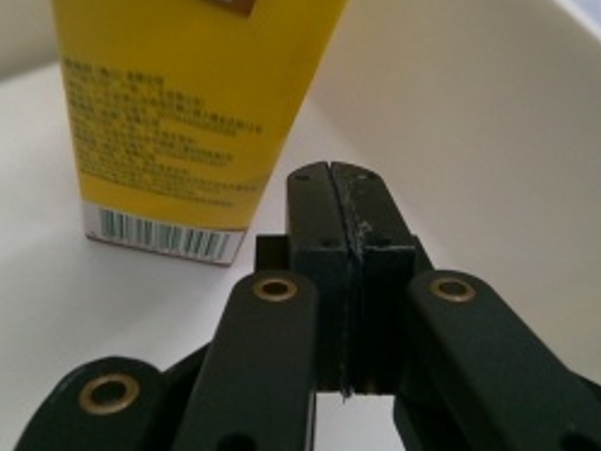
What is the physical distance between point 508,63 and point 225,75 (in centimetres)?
7.3

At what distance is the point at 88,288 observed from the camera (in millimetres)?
138

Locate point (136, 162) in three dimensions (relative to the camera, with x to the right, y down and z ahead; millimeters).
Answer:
(-34, -13, 106)

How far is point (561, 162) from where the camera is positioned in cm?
12.5

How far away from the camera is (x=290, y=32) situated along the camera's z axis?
0.075 meters

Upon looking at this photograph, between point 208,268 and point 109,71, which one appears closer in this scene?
point 109,71

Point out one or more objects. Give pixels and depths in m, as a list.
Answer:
- yellow carton [182, 92]: 0.087 m

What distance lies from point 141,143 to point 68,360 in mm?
64

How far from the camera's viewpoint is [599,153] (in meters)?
0.117

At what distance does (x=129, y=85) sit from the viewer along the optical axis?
8.7 centimetres

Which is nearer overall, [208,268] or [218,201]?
[218,201]

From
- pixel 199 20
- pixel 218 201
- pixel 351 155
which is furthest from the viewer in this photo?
pixel 351 155

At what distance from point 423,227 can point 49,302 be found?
113 millimetres

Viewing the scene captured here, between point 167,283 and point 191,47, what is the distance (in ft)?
0.266

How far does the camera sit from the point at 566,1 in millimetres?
110

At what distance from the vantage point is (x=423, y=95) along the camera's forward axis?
14.5 centimetres

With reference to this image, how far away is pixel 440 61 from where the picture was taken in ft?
0.445

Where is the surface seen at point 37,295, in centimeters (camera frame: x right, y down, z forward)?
(-6.8, 1.8, 13.4)
